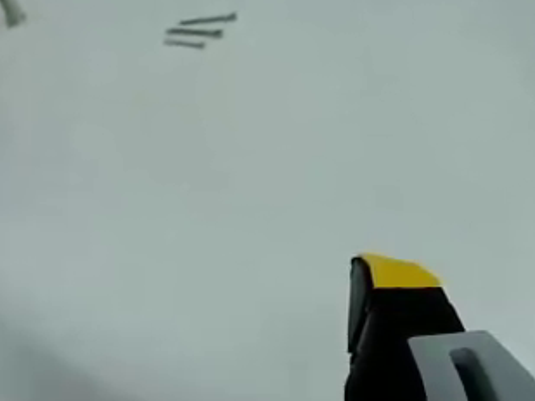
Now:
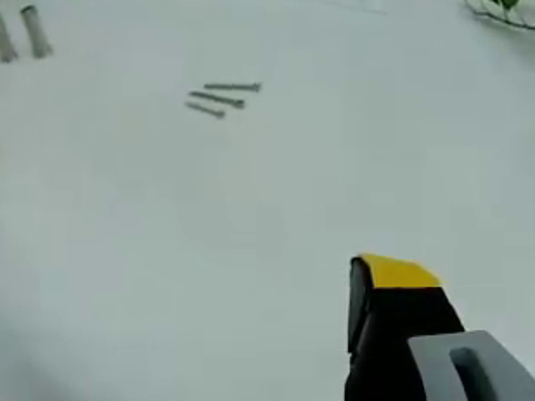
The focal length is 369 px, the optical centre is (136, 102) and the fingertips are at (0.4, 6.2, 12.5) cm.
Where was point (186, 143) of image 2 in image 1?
[168, 77]
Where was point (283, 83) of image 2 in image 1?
[257, 15]
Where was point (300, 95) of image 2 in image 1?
[277, 21]
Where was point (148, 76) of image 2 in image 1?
[123, 23]
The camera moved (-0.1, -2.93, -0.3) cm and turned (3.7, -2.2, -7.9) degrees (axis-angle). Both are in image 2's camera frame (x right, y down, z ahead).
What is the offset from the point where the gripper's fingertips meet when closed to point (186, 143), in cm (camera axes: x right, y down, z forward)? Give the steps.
In image 1: (168, 77)
Lens distortion: small
Corrected for the turn = (168, 77) rotated by (-3.7, 2.2, 7.9) degrees = (184, 106)
Parallax in y = 106 - 143 = -37 px
Pixels from centre = 106 - 102 = 4 px
Depth = (focal length * move down - pixels from centre * move ahead) / parallax = (369 * (-2.93) - 4 * (-0.3)) / (-37) = (-1081.17 - (-1.2)) / (-37) = -1079.97 / (-37) = 29.2 cm
Right of the camera = (x - centre x) * depth / focal length = (186 - 136) * 29.2 / 369 = 4.0 cm
Down from the camera = (y - centre y) * depth / focal length = (143 - 102) * 29.2 / 369 = 3.2 cm
Offset = (right, down, depth) - fingertips = (4.0, 3.2, 29.2) - (0.4, 6.2, 12.5) = (3.6, -3.0, 16.7) cm
Between the fingers? no
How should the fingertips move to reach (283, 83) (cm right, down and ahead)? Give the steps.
In image 1: (257, 15)
Lens distortion: too large to triangulate
Estimated depth ≈ 32.8 cm
Right of the camera ≈ 13.8 cm
Down from the camera ≈ -1.7 cm
Offset = (right, down, depth) - fingertips = (13.8, -1.7, 32.8) - (0.4, 6.2, 12.5) = (13.4, -7.9, 20.3) cm
Between the fingers? no
